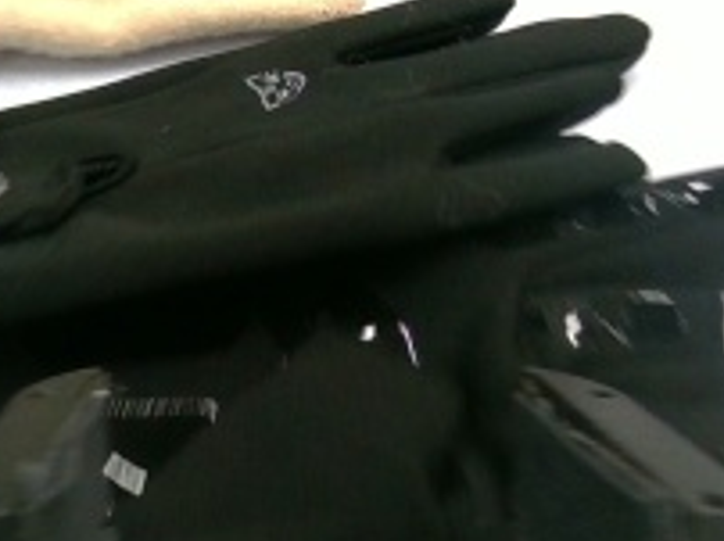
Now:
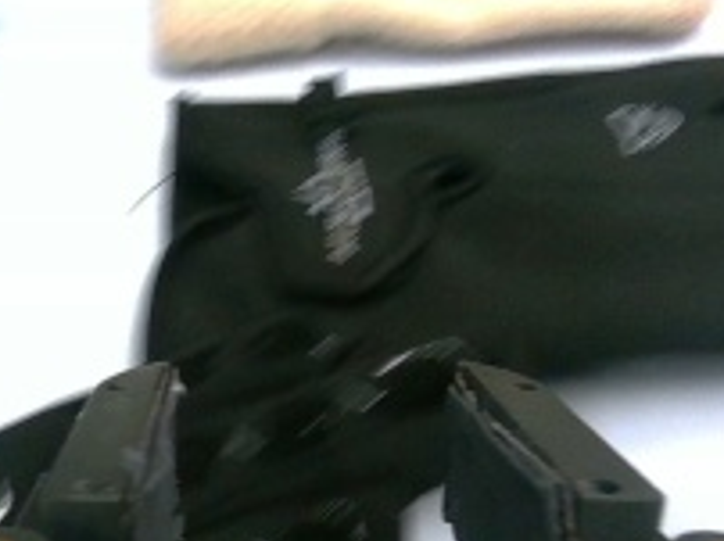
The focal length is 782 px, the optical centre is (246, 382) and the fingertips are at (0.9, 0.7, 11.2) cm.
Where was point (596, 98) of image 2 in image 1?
[235, 69]
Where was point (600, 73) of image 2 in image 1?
[237, 51]
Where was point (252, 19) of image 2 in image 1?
out of view
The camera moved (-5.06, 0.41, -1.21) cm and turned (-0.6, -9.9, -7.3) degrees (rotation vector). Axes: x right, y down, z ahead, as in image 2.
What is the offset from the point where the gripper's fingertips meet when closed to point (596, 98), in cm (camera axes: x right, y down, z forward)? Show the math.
Same point in image 1: (235, 69)
Lens distortion: small
With the camera's turn undone = (235, 69) rotated by (0.6, 9.9, 7.3) degrees = (413, 64)
Parallax in x = 413 - 596 = -183 px
Pixels from centre = 413 - 246 = 167 px
Depth = (focal length · move right - pixels from centre · move ahead) / parallax = (782 · (-5.06) - 167 · (-1.21)) / (-183) = (-3956.92 - (-202.07)) / (-183) = -3754.85 / (-183) = 20.5 cm
Right of the camera = (x - centre x) · depth / focal length = (596 - 246) · 20.5 / 782 = 9.2 cm
Down from the camera = (y - centre y) · depth / focal length = (98 - 382) · 20.5 / 782 = -7.4 cm
From the fingertips = (right, down, depth) - fingertips = (9.2, -7.4, 20.5) - (0.9, 0.7, 11.2) = (8.3, -8.1, 9.3) cm
Is that point where the fingertips would close? no
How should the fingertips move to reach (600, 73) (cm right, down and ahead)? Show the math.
Same point in image 1: (237, 51)
Lens distortion: small
With the camera's turn undone = (237, 51) rotated by (0.6, 9.9, 7.3) degrees = (417, 46)
Parallax in x = 417 - 600 = -183 px
Pixels from centre = 417 - 246 = 171 px
Depth = (focal length · move right - pixels from centre · move ahead) / parallax = (782 · (-5.06) - 171 · (-1.21)) / (-183) = (-3956.92 - (-206.91)) / (-183) = -3750.01 / (-183) = 20.5 cm
Right of the camera ≈ 9.4 cm
Down from the camera ≈ -8.2 cm
From the fingertips = (right, down, depth) - fingertips = (9.4, -8.2, 20.5) - (0.9, 0.7, 11.2) = (8.5, -8.9, 9.3) cm
Is that point where the fingertips would close? no
